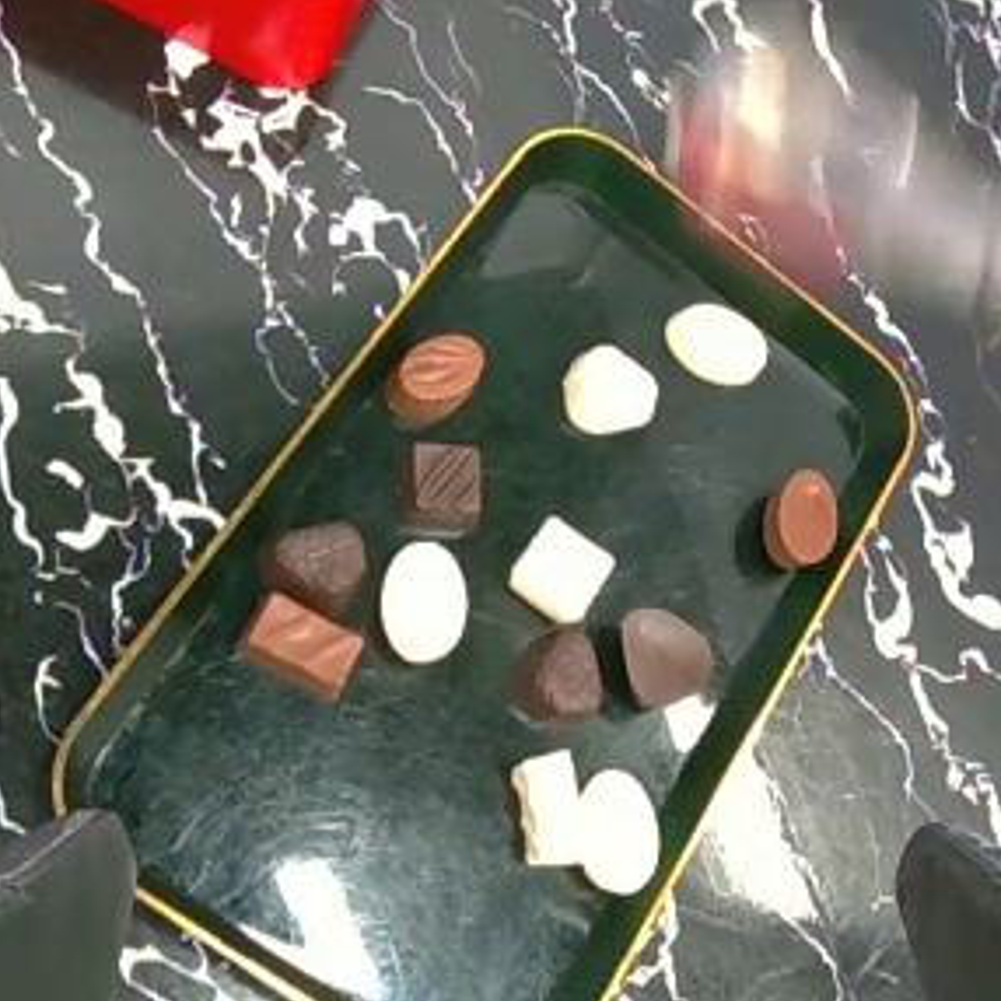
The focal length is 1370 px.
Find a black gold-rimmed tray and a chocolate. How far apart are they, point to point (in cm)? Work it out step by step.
Black gold-rimmed tray: pixel (330, 841), depth ≈ 43.0 cm
Chocolate: pixel (663, 656), depth ≈ 45.9 cm
Gap across the image ≈ 12.2 cm
Depth gap = 45.9 - 43.0 = 2.9 cm
Total distance = √(gap across the image² + depth gap²) = √(12.2² + 2.9²) = 12.5 cm
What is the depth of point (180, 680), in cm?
42.5
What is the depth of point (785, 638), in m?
0.49
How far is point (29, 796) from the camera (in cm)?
40.7
